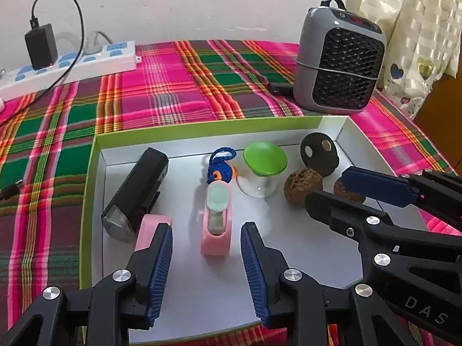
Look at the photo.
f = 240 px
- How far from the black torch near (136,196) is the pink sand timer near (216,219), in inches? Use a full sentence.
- The direct distance between the pink sand timer near (216,219) and the black torch near (136,196) works out to 2.0 inches.
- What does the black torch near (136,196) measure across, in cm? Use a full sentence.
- Side to side, the width of the black torch near (136,196) is about 2.5 centimeters.
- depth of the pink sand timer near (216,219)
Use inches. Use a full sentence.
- The estimated depth of the pink sand timer near (216,219) from the camera is 5.7 inches.
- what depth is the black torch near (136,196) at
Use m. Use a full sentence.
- The black torch near (136,196) has a depth from the camera of 0.145 meters.
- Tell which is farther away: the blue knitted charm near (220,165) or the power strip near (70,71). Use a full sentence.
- Between the power strip near (70,71) and the blue knitted charm near (220,165), the one that lies farther from the camera is the power strip.
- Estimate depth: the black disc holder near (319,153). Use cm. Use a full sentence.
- The range from the camera to the black disc holder near (319,153) is 19.4 centimeters.
